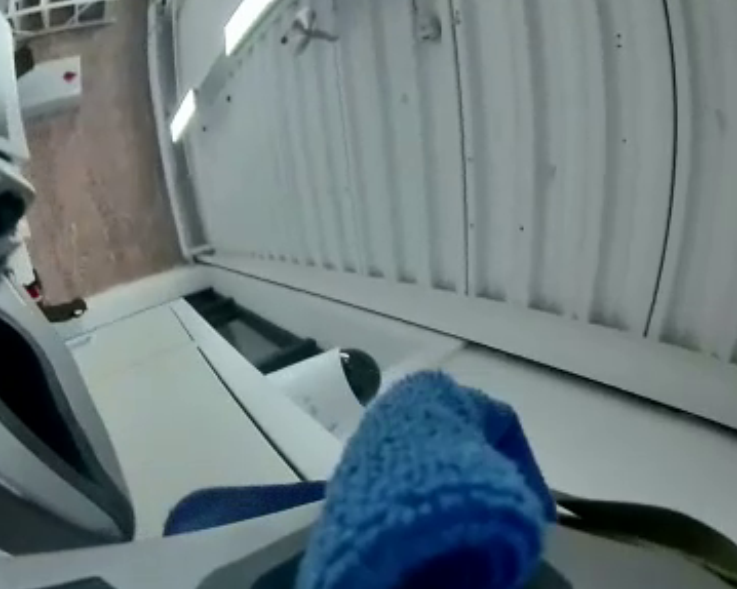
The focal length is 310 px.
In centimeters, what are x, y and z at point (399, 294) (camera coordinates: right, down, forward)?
(15.5, -0.2, 156.3)

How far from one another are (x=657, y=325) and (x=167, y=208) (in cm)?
503.8

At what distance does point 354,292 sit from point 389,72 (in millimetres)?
1126

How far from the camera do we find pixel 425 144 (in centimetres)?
131.6

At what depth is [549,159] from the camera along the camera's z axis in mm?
944

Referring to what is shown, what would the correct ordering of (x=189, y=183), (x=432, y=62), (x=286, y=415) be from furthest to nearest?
(x=189, y=183) → (x=432, y=62) → (x=286, y=415)

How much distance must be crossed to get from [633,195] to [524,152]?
1.320 feet

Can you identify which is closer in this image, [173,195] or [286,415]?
[286,415]

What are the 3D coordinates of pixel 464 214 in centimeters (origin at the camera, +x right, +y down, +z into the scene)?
(40.1, -34.4, 126.6)

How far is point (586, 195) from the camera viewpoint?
88.1 centimetres

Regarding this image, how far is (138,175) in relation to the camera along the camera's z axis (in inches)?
142.14

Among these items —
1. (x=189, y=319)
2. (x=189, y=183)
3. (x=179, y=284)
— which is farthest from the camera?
(x=189, y=183)

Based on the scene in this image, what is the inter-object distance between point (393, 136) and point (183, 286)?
3.149 metres

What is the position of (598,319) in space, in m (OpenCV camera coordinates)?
(0.822, 0.069, 0.942)

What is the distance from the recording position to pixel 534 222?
1.046 meters

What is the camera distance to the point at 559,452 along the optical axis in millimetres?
640

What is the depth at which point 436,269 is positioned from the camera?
57.96 inches

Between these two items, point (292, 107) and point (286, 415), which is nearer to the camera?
point (286, 415)

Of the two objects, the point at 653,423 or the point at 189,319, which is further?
the point at 653,423

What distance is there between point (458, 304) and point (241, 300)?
7.610 ft

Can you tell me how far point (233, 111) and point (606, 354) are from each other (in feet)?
11.023

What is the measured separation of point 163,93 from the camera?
3.432 metres

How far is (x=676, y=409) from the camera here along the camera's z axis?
25.02 inches
